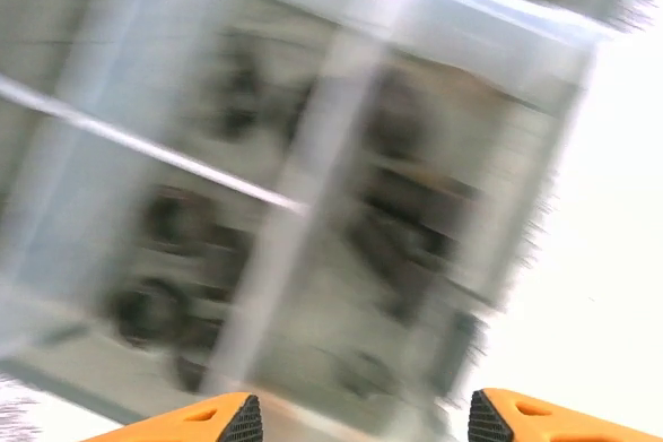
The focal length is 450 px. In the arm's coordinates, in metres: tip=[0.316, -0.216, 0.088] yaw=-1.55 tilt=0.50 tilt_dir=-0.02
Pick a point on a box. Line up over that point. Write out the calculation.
Box: pixel (320, 163)
Where the gripper would land: (361, 349)
Offset right in the image ≈ -0.014 m
Offset up in the image ≈ 0.072 m
Image right, in the arm's axes = (cos(yaw), sin(yaw)) = (cos(-1.55), sin(-1.55)) = (0.021, -1.000)
Image up, in the arm's axes = (-sin(yaw), cos(yaw)) = (1.000, 0.021)
Move = offset right × image right + offset up × image up = -0.014 × (0.021, -1.000) + 0.072 × (1.000, 0.021) = (0.072, 0.016) m
Goal = tip + move = (0.316, -0.216) + (0.072, 0.016) = (0.388, -0.200) m
Distance to move = √(0.072² + 0.016²) = 0.074 m
Lined up before the move (within 0.02 m)? 0.074 ≥ 0.02, so no
